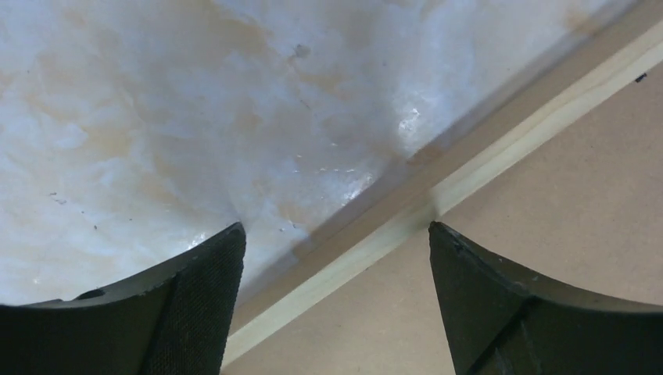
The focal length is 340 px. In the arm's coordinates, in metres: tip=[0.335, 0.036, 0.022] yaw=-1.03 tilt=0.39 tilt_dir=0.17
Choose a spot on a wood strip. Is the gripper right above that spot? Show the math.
Wood strip: pixel (622, 52)
Where the gripper would land: (334, 220)
Gap right in the picture ≈ 0.101 m
Gap up in the picture ≈ 0.073 m
Picture right, in the arm's axes = (cos(yaw), sin(yaw)) = (cos(-1.03), sin(-1.03)) = (0.515, -0.857)
Picture up, in the arm's axes = (-sin(yaw), cos(yaw)) = (0.857, 0.515)
Move = gap right * picture right + gap up * picture up = 0.101 * (0.515, -0.857) + 0.073 * (0.857, 0.515) = (0.115, -0.049) m
Goal = tip + move = (0.335, 0.036) + (0.115, -0.049) = (0.450, -0.013) m
Distance to move = sqrt(0.115^2 + (-0.049)^2) = 0.125 m
Lined up (within 0.02 m)? 0.125 >= 0.02, so no
